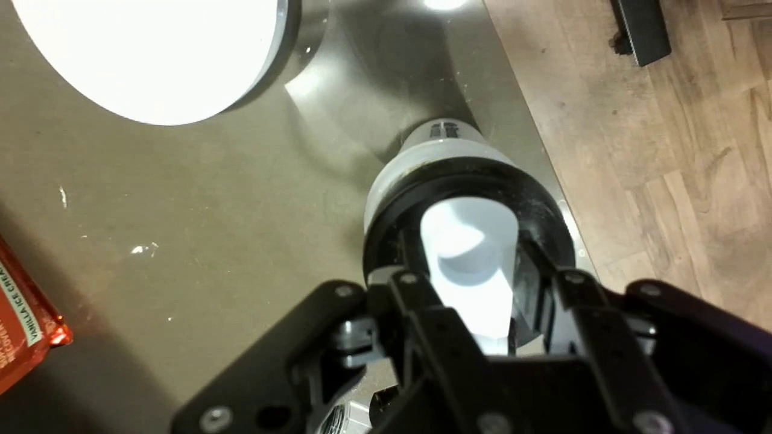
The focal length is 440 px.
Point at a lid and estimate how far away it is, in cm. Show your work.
Position in the image: (164, 59)
Opposite edges: (50, 62), (270, 62)
Apparent size = 270 − 50 = 220 px
True size ≈ 13.9 cm
Distance from the camera = focal length × true size / apparent size = 440 × 13.9 / 220 = 27.8 cm
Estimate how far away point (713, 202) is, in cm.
133.4
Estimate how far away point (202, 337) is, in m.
0.447
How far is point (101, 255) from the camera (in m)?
0.419
